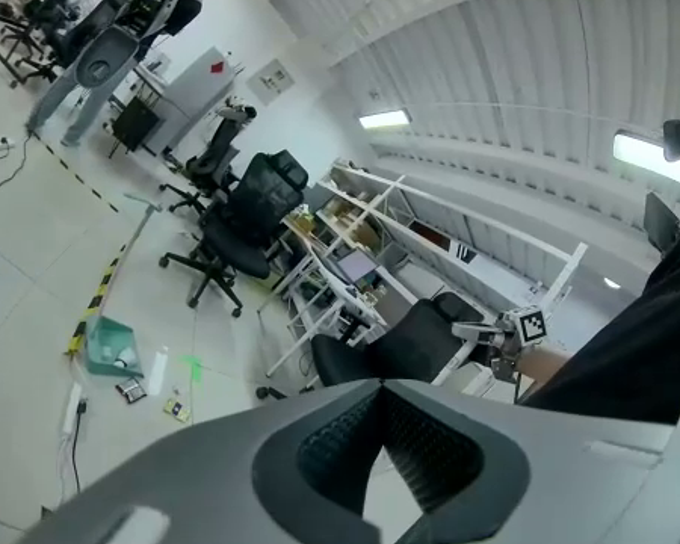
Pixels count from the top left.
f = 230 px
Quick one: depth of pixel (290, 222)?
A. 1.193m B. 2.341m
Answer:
B. 2.341m
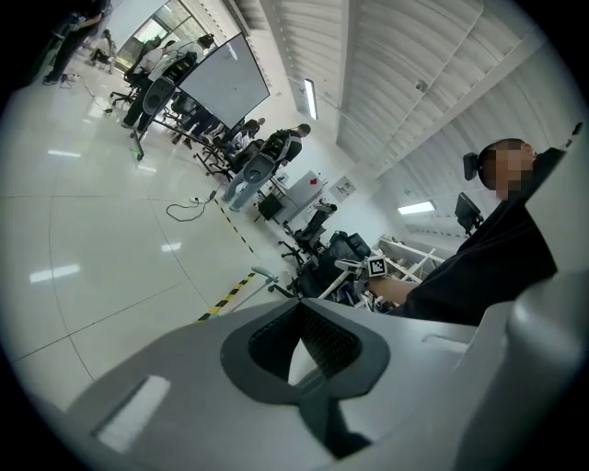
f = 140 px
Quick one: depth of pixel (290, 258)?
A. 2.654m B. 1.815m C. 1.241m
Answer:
A. 2.654m
